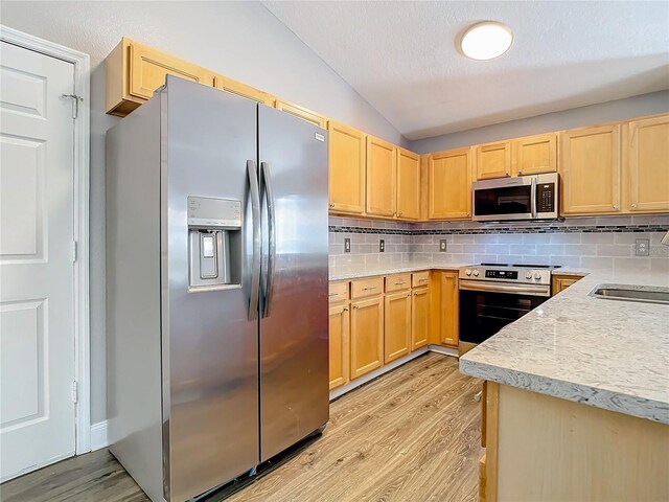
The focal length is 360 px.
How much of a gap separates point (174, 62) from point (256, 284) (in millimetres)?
1309

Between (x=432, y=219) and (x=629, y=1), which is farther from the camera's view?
(x=432, y=219)

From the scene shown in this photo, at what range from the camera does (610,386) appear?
58 cm

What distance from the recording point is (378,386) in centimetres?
291

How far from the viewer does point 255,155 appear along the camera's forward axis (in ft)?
5.78

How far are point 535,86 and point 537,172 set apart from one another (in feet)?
2.42

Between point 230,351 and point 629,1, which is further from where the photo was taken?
point 629,1

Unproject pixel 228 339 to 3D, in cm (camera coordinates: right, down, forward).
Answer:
(-48, 40, 164)

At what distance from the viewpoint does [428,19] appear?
8.39ft

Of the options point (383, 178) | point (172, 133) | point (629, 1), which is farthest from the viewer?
point (383, 178)

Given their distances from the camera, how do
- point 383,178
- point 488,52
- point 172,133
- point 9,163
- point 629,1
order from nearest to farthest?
point 172,133, point 9,163, point 629,1, point 488,52, point 383,178

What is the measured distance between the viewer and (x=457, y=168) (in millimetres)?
3799

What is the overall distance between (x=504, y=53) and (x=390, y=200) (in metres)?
1.48

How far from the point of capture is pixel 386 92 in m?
3.54

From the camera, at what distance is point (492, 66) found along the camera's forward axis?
9.62ft

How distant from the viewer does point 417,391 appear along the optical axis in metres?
2.79

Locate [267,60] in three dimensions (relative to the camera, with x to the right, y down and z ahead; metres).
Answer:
(-0.52, -1.48, 2.80)

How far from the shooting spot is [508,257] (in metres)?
3.76

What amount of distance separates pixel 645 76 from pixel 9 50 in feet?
13.8

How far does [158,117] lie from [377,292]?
205 centimetres

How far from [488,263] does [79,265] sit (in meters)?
3.56

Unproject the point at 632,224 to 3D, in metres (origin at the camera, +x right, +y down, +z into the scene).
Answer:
(2.62, -0.23, 3.18)

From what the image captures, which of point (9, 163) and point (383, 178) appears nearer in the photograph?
point (9, 163)
